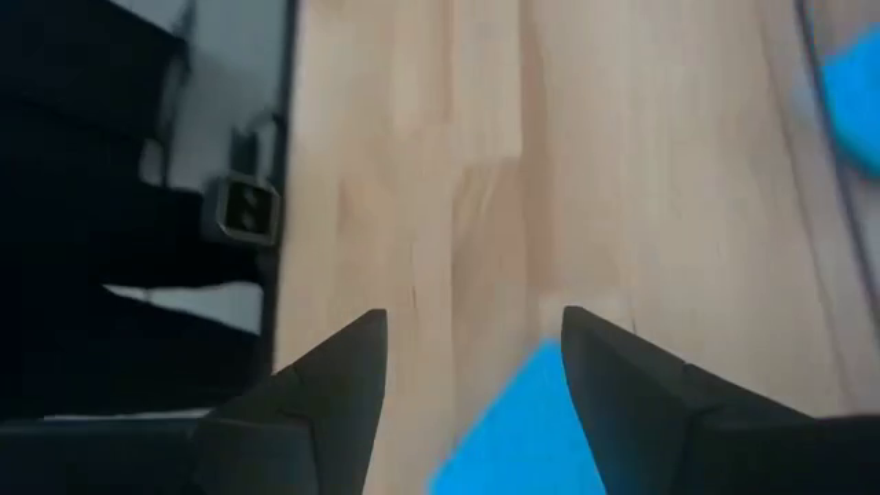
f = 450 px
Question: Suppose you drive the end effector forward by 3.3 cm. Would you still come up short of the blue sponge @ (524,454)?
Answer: Yes

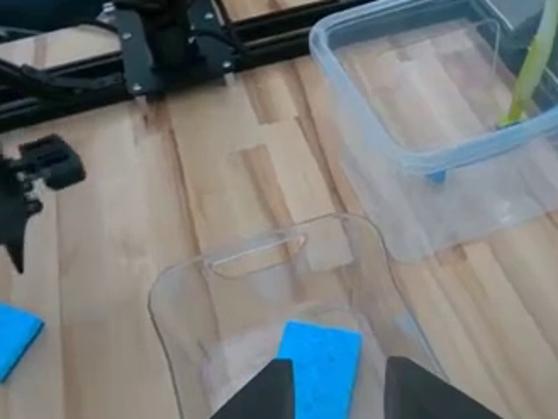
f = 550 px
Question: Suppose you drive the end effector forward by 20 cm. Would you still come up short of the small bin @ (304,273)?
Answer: Yes

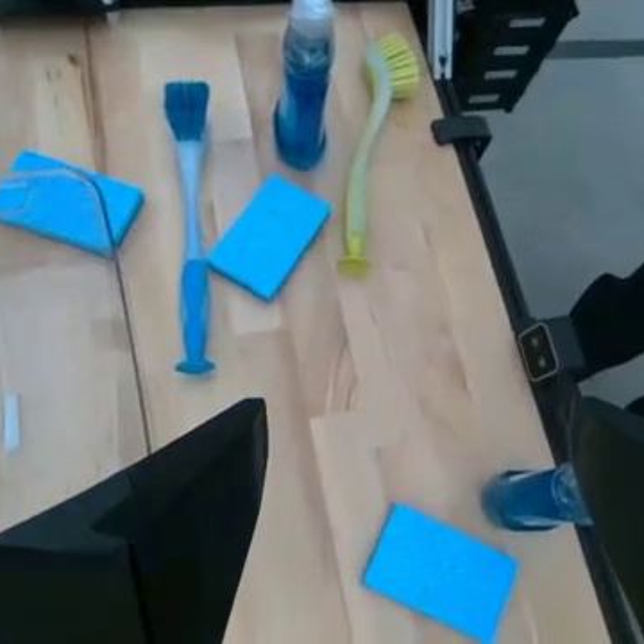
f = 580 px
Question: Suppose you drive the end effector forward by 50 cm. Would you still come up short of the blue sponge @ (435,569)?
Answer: No

